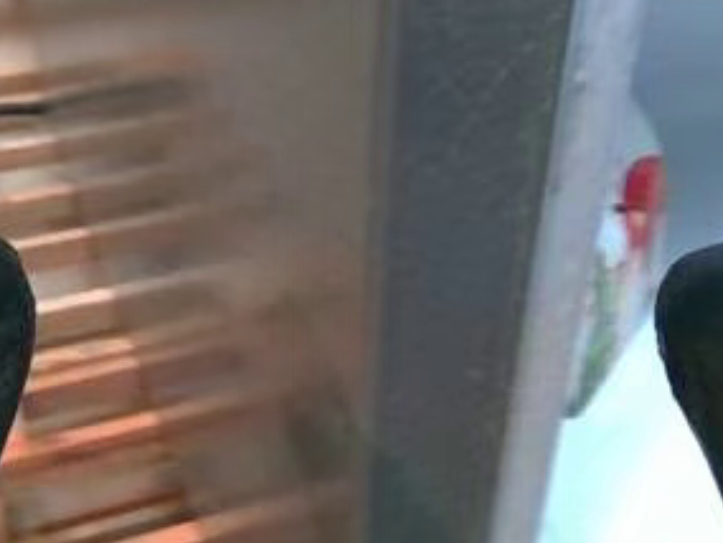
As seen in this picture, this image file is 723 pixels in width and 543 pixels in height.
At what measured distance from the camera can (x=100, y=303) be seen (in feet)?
1.228

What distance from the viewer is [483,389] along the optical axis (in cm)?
13.9

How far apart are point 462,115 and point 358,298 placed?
29 millimetres

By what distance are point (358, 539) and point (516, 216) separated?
5.8 cm

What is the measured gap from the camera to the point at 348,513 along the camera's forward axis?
15.3 centimetres

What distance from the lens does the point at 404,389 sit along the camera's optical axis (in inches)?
5.31

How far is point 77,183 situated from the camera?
0.415 metres

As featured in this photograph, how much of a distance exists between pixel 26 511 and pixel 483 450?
0.701 ft

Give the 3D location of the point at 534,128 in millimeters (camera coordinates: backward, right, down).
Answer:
(-115, 19, -16)

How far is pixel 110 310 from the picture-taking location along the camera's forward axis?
0.374 metres

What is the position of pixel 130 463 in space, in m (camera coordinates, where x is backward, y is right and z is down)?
(-0.325, -0.073, 0.060)

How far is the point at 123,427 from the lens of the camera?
1.078ft

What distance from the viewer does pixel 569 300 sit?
0.138 metres

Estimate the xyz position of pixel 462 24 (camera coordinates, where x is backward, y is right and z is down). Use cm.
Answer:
(-10.4, 1.0, -2.5)

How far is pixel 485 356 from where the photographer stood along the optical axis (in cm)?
13.6

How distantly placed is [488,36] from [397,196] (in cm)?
2.1
